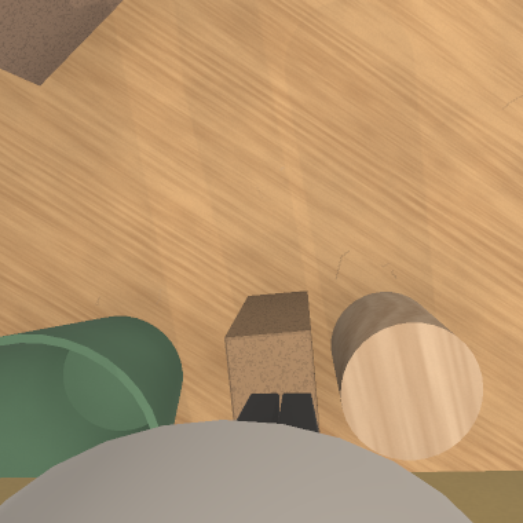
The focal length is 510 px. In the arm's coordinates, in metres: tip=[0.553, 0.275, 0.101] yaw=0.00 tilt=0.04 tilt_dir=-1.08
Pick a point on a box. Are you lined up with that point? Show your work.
Box: pixel (271, 348)
Where the gripper would land: (284, 388)
Offset right in the image ≈ -0.004 m
Offset up in the image ≈ 0.014 m
Image right, in the arm's axes = (cos(yaw), sin(yaw)) = (cos(0.00), sin(0.00)) = (1.000, 0.000)
Image up, in the arm's axes = (-sin(yaw), cos(yaw)) = (0.000, 1.000)
Move = offset right * image right + offset up * image up = -0.004 * (1.000, 0.000) + 0.014 * (0.000, 1.000) = (-0.004, 0.014) m
New position = tip + move = (0.553, 0.275) + (-0.004, 0.014) = (0.549, 0.289) m
Length of the move = sqrt((-0.004)^2 + 0.014^2) = 0.015 m
Lined up (within 0.02 m)? 0.015 < 0.02, so yes
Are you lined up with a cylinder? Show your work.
Cylinder: pixel (403, 377)
Where the gripper would land: (284, 388)
Offset right in the image ≈ 0.045 m
Offset up in the image ≈ -0.002 m
Image right, in the arm's axes = (cos(yaw), sin(yaw)) = (cos(0.00), sin(0.00)) = (1.000, 0.000)
Image up, in the arm's axes = (-sin(yaw), cos(yaw)) = (0.000, 1.000)
Move = offset right * image right + offset up * image up = 0.045 * (1.000, 0.000) + (-0.002) * (0.000, 1.000) = (0.045, -0.002) m
New position = tip + move = (0.553, 0.275) + (0.045, -0.002) = (0.598, 0.273) m
Length of the move = sqrt(0.045^2 + (-0.002)^2) = 0.045 m
Lined up (within 0.02 m)? 0.045 >= 0.02, so no
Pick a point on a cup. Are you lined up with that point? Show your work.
Cup: pixel (63, 394)
Where the gripper would land: (284, 388)
Offset right in the image ≈ -0.111 m
Offset up in the image ≈ -0.028 m
Image right, in the arm's axes = (cos(yaw), sin(yaw)) = (cos(0.00), sin(0.00)) = (1.000, 0.000)
Image up, in the arm's axes = (-sin(yaw), cos(yaw)) = (0.000, 1.000)
Move = offset right * image right + offset up * image up = -0.111 * (1.000, 0.000) + (-0.028) * (0.000, 1.000) = (-0.111, -0.028) m
New position = tip + move = (0.553, 0.275) + (-0.111, -0.028) = (0.442, 0.247) m
Length of the move = sqrt((-0.111)^2 + (-0.028)^2) = 0.114 m
Lined up (within 0.02 m)? 0.114 >= 0.02, so no
